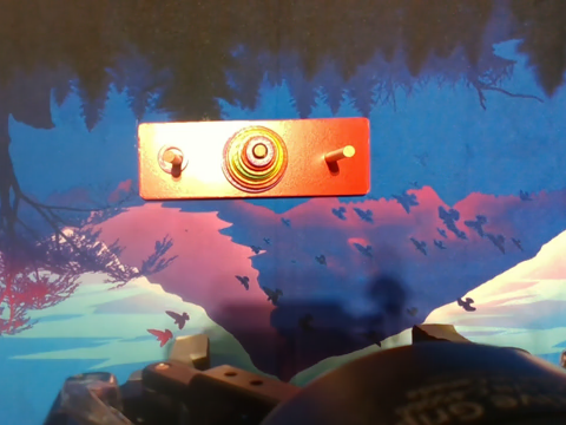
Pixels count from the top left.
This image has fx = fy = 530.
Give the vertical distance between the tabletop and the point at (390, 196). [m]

0.000m

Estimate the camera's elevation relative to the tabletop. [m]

0.423m

